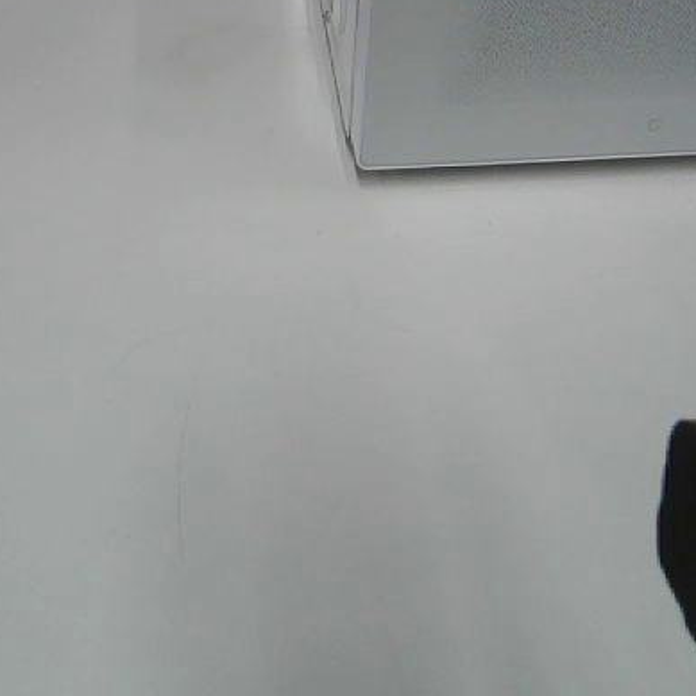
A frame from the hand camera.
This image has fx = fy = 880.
Could you tell me how far to the left or right the microwave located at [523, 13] is from the fingers (m)?

right by 0.124

I need the approach-axis distance from the fingertips to the microwave. (Unit: m) Leave out the unit.

0.379

